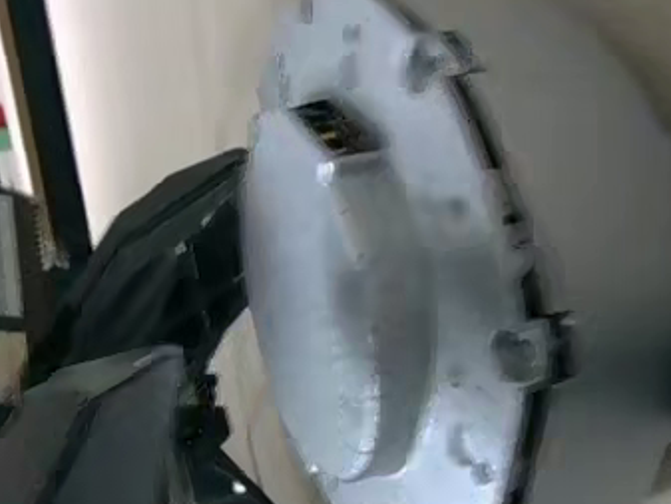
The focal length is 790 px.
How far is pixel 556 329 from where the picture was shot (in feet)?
0.259

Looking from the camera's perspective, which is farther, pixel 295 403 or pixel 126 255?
pixel 126 255

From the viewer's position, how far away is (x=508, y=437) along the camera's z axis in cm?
8.2

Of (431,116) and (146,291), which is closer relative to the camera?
(431,116)

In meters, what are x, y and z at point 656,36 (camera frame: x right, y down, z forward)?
(0.041, -0.028, 0.102)

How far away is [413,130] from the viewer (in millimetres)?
92

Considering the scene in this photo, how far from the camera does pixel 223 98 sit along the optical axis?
0.852 feet

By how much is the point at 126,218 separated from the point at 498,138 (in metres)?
0.097

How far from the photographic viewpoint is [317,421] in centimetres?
11.5

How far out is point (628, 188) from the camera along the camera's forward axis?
0.273 feet

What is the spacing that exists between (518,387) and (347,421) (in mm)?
31

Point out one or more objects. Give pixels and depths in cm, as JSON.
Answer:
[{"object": "motor housing", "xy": [502, 297], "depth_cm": 7.9}]

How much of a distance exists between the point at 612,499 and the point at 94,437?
0.062 metres

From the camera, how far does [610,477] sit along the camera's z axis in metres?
0.093

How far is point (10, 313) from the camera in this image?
17.2 centimetres

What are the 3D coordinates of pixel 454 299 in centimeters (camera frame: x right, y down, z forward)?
(1.3, 0.5, 8.8)

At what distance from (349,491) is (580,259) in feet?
0.207

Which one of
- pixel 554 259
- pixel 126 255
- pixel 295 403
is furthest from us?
pixel 126 255
